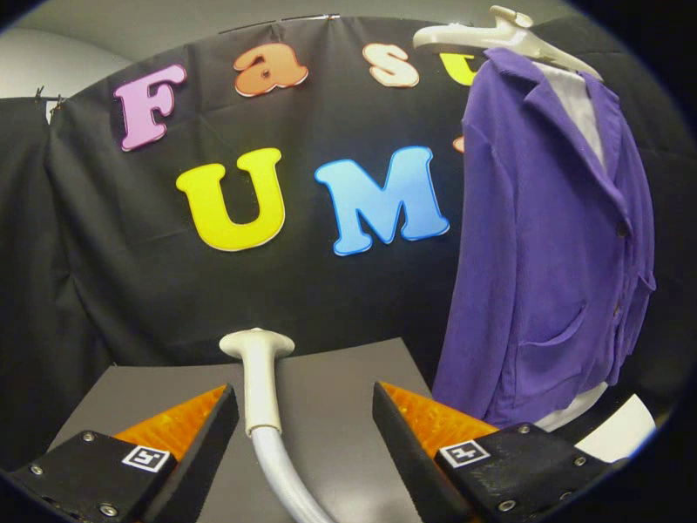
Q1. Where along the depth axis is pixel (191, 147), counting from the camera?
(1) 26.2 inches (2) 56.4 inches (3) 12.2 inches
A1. (1) 26.2 inches

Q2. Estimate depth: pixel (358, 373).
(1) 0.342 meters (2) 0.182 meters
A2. (1) 0.342 meters

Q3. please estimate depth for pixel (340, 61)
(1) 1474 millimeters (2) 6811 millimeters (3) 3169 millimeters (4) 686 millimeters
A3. (4) 686 millimeters

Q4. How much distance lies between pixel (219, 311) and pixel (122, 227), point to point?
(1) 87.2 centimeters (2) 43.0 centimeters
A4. (2) 43.0 centimeters

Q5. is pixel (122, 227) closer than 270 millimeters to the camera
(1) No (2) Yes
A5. (1) No

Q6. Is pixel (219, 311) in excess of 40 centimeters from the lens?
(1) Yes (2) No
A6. (1) Yes

